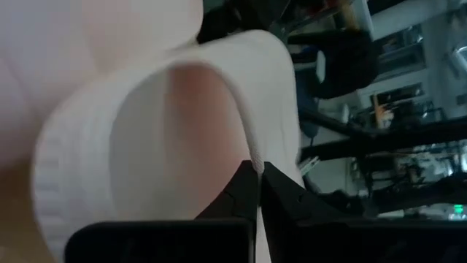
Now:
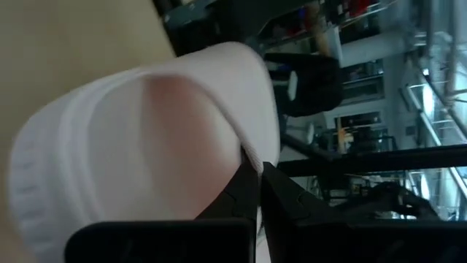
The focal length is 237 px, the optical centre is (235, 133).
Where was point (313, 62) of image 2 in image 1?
[341, 38]
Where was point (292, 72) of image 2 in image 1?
[319, 53]
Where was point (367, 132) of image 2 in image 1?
[409, 107]
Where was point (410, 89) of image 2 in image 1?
[458, 53]
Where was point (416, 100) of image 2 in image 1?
[466, 65]
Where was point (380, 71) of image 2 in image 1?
[419, 38]
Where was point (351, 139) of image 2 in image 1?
[391, 116]
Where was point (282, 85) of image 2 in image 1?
[311, 67]
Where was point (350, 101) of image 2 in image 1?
[387, 76]
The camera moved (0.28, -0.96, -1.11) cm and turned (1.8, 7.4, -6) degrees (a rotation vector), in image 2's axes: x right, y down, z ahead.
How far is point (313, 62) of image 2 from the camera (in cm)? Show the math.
Match in image 1: (341, 38)
Lens distortion: small
With the camera's turn undone = (341, 38) rotated by (-1.8, -7.4, 6) degrees = (313, 60)
Disparity in y = 60 − 62 = -2 px, too small to triangulate
Estimated depth ≈ 194.5 cm
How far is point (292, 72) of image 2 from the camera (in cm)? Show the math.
Match in image 1: (319, 53)
Lens distortion: small
With the camera's turn undone = (319, 53) rotated by (-1.8, -7.4, 6) degrees = (292, 71)
Disparity in y = 71 − 72 = -1 px, too small to triangulate
Estimated depth ≈ 191.0 cm
